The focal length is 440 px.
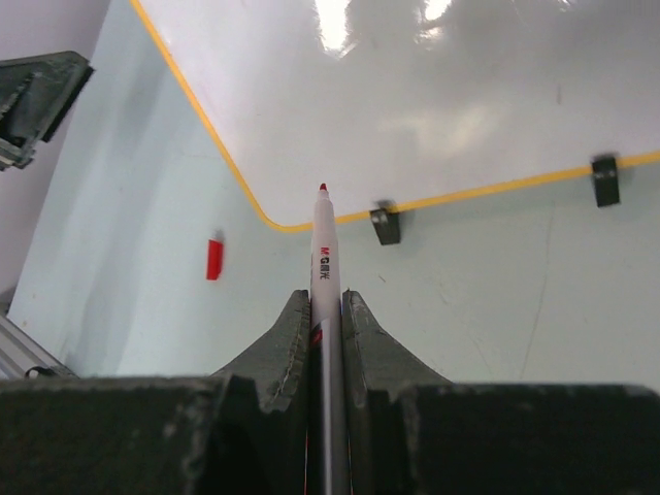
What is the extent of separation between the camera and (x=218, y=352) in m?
0.442

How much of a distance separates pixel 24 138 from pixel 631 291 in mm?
421

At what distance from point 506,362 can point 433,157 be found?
0.153m

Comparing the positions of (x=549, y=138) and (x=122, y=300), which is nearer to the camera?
(x=549, y=138)

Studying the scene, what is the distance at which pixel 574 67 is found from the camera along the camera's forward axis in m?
0.249

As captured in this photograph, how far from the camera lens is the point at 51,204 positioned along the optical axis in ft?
2.120

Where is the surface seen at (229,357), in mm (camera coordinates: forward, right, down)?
(433, -99, 108)

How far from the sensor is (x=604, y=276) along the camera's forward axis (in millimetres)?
290

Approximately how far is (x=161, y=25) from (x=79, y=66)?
6.5cm

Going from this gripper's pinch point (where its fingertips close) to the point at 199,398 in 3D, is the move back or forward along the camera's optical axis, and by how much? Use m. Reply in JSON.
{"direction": "back", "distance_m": 0.115}

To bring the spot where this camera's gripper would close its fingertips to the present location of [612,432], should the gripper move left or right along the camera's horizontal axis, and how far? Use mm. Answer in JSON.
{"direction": "right", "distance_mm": 21}

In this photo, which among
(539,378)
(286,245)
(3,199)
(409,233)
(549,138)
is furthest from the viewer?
(3,199)

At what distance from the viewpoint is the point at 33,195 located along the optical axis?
694 mm

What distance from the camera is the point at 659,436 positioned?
0.104 feet

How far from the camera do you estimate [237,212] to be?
0.459 meters

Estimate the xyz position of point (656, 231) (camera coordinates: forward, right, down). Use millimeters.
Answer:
(280, 208, -10)

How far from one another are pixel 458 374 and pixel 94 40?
0.725 metres

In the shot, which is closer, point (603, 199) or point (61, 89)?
point (603, 199)

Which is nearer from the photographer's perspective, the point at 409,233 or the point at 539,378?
the point at 539,378

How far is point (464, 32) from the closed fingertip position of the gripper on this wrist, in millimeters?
194

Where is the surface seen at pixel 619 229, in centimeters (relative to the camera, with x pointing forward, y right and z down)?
(29.0, 19.1, -1.2)

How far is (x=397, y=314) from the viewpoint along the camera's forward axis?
0.356 metres

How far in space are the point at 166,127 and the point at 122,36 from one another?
197 millimetres

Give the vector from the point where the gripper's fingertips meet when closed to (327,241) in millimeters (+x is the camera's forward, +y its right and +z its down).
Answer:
(11, -1, -20)

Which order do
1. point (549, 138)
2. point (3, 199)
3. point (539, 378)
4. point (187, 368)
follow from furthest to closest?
point (3, 199)
point (187, 368)
point (539, 378)
point (549, 138)

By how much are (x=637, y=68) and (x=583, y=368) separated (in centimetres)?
18.3

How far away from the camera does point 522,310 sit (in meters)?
0.311
